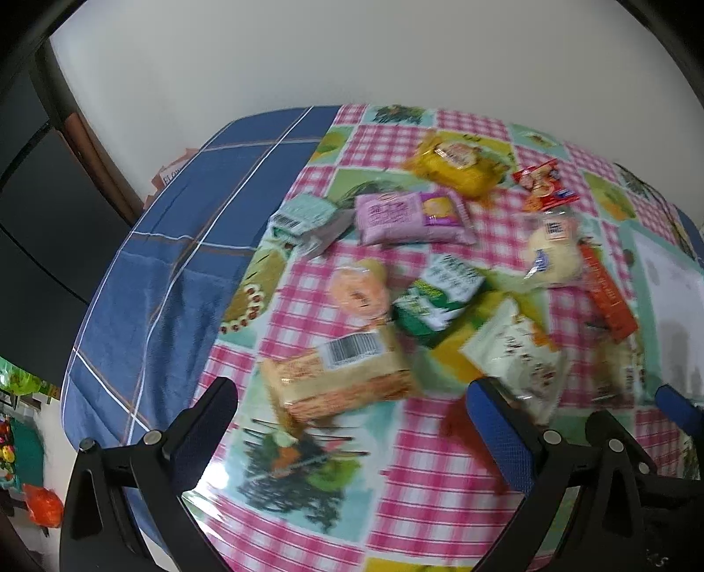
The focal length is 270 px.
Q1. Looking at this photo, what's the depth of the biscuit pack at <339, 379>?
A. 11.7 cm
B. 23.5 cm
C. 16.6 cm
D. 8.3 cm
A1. C.

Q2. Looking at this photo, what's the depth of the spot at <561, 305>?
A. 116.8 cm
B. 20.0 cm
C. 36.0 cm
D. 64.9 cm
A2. B.

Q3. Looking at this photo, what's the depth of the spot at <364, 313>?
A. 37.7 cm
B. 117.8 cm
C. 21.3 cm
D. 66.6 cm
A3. C.

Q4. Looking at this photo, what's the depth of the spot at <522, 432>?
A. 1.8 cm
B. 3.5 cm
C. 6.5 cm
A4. C.

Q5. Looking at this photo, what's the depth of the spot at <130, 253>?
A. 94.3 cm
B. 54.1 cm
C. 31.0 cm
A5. C.

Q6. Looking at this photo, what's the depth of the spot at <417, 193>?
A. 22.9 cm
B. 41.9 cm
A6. A.

